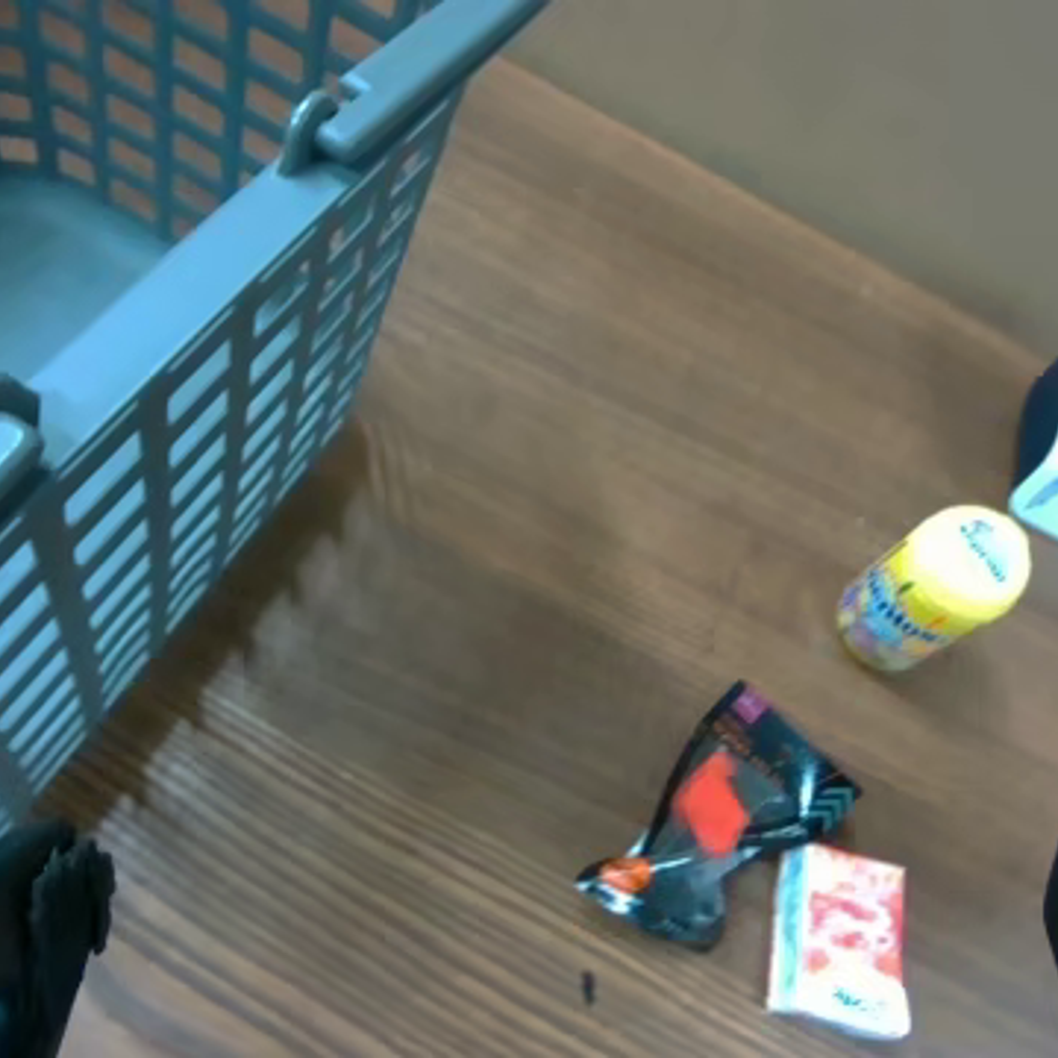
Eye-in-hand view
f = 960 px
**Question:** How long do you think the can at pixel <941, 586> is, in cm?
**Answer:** 10.6 centimeters

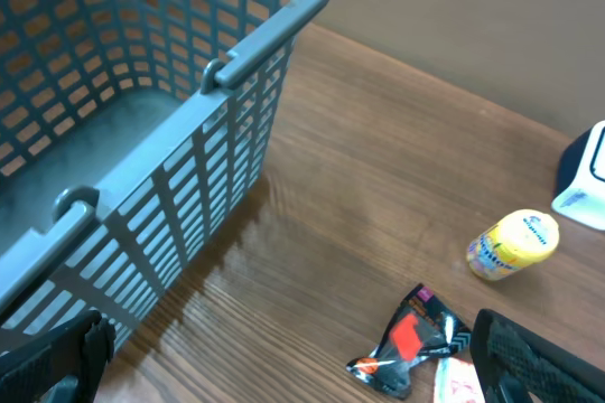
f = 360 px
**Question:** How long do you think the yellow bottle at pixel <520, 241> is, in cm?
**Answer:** 10.8 centimeters

